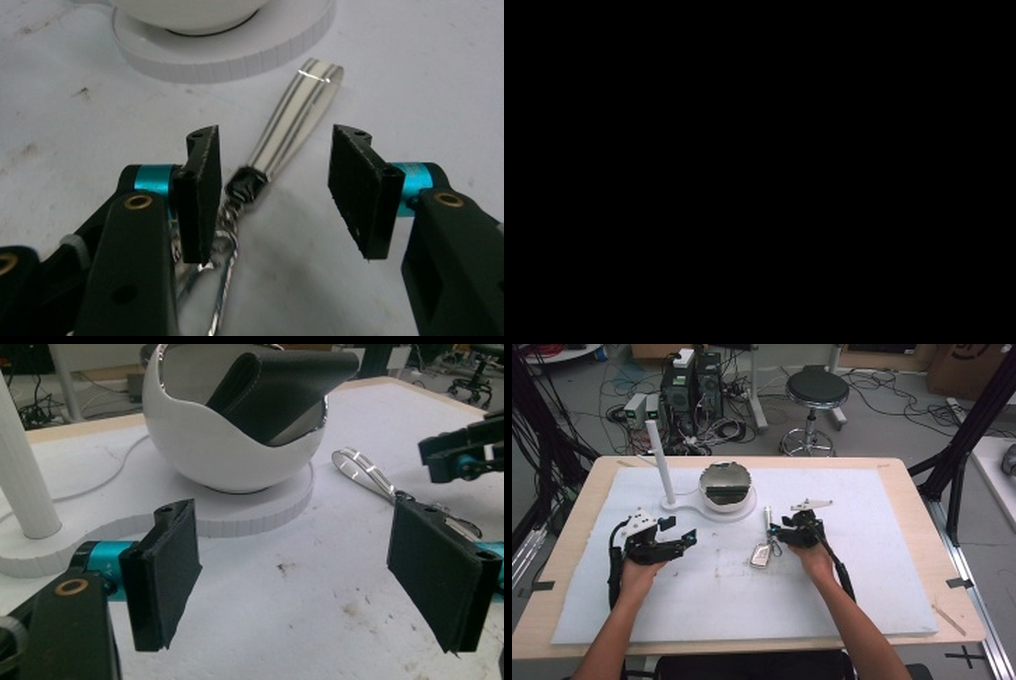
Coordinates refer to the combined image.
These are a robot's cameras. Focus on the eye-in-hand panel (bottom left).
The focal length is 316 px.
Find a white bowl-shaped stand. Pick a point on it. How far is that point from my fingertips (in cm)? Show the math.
Where the fingertips would meet: at (293, 538), depth ≈ 11.4 cm
White bowl-shaped stand: at (228, 445), depth ≈ 19.2 cm
Forward = object depth − fingertip depth = 19.2 − 11.4 = 7.8 cm
Right of the fingertips ≈ -3.3 cm
Down from the fingertips ≈ -5.1 cm
Distance = √(forward² + right² + down²) = √(7.8² + (-3.3)² + (-5.1)²) = 9.9 cm
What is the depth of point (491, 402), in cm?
270.7
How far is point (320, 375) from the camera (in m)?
0.196
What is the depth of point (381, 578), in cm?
21.6
